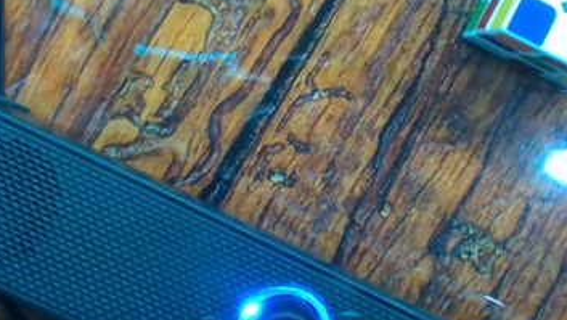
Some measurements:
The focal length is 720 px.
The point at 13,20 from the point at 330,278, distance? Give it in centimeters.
Looks like 17.6 centimeters.
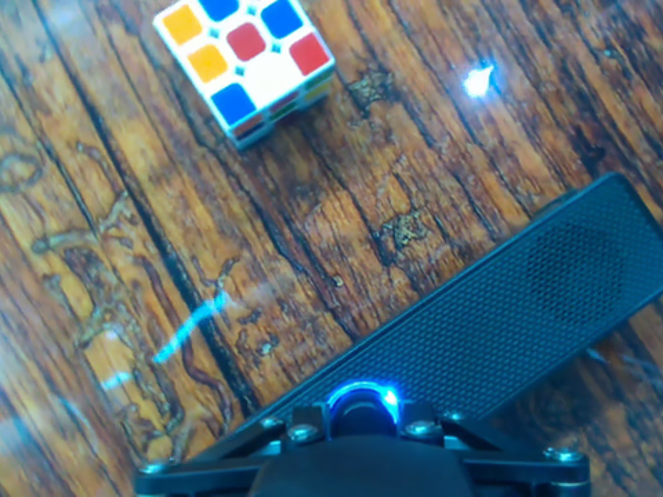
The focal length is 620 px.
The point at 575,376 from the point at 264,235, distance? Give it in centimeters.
Looks like 18.3 centimeters.
